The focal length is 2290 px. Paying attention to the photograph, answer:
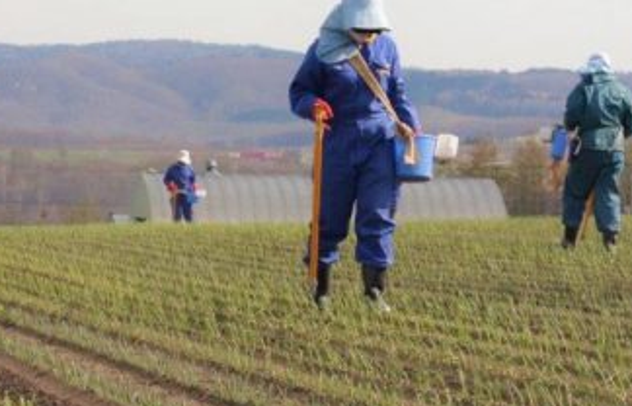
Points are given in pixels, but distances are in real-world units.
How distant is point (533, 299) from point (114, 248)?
8.57 m

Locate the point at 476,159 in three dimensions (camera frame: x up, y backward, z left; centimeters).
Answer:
(147, -7691, -538)

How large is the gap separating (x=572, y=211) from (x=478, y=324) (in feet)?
25.4

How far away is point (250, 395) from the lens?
9.74 meters

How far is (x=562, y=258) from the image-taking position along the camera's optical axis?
18.2m

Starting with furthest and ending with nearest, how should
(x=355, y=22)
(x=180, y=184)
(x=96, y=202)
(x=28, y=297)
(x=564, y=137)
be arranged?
1. (x=96, y=202)
2. (x=180, y=184)
3. (x=564, y=137)
4. (x=28, y=297)
5. (x=355, y=22)

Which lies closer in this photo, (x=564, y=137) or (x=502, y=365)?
(x=502, y=365)

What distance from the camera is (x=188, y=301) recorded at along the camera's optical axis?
1498 centimetres

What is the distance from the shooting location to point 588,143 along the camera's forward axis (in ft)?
66.2

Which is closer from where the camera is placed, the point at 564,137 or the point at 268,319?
the point at 268,319

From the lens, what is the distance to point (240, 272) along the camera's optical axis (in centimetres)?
1793

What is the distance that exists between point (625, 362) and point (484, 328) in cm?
187

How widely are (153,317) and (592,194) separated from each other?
747 cm

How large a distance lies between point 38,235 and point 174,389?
1544 cm

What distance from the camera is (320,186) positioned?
544 inches

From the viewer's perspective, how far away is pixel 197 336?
41.1ft

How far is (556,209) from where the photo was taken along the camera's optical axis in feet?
201

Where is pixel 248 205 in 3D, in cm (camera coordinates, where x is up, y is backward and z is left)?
(-7, -5370, 158)

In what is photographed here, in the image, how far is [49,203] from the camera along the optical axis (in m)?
78.1

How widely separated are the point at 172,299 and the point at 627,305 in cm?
330

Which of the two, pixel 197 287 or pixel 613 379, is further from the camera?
pixel 197 287

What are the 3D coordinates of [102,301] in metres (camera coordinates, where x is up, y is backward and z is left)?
(-0.66, -15.31, 1.43)

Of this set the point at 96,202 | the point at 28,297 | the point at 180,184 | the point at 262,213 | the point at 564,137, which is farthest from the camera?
the point at 96,202
